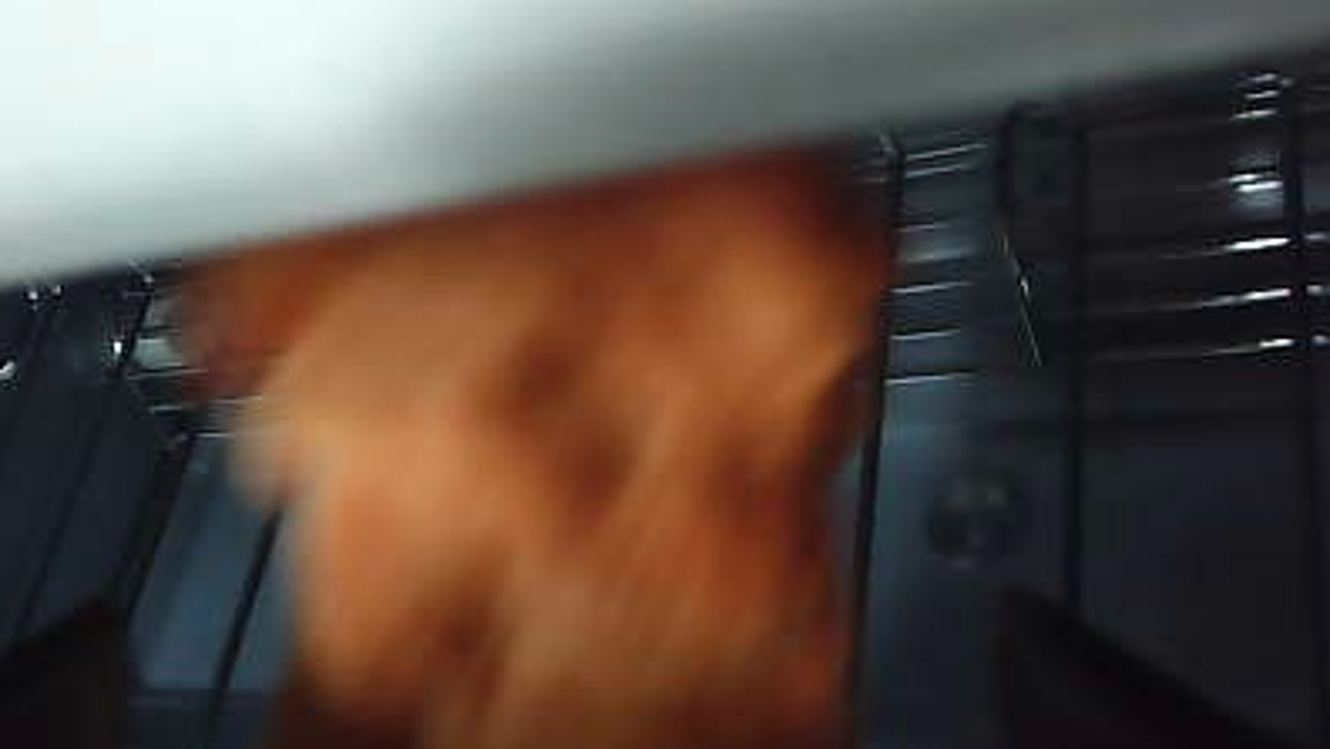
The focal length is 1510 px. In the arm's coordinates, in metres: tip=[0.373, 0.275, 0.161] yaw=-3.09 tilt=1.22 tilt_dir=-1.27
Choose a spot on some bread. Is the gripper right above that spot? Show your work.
Bread: at (562, 485)
Where the gripper would land: (569, 644)
Offset right in the image ≈ 0.018 m
Offset up in the image ≈ -0.008 m (measured parallel to the ground, though from here the point appears above the landing spot)
Image right, in the arm's axes = (cos(yaw), sin(yaw)) = (cos(-3.09), sin(-3.09)) = (-0.999, -0.052)
Image up, in the arm's axes = (-sin(yaw), cos(yaw)) = (0.052, -0.999)
Move = offset right × image right + offset up × image up = 0.018 × (-0.999, -0.052) + (-0.008) × (0.052, -0.999) = (-0.018, 0.007) m
Target = tip + move = (0.373, 0.275) + (-0.018, 0.007) = (0.355, 0.282) m
Length of the move = √((-0.018)² + 0.007²) = 0.019 m
Lined up (within 0.02 m)? 0.019 < 0.02, so yes
